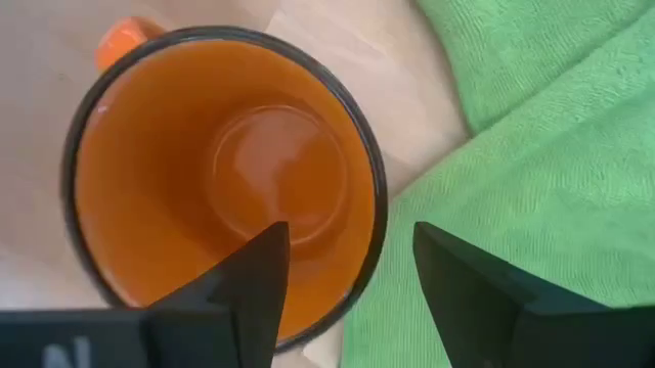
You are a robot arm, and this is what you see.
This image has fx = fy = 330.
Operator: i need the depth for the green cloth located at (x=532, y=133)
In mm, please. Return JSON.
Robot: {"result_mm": 179}
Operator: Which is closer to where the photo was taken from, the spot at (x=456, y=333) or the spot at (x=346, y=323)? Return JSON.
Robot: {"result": "spot at (x=456, y=333)"}
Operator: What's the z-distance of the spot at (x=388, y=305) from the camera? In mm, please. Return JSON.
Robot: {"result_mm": 204}
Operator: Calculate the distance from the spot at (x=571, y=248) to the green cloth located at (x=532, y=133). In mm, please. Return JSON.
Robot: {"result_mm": 71}
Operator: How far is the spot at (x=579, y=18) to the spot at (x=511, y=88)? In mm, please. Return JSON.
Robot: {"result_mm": 48}
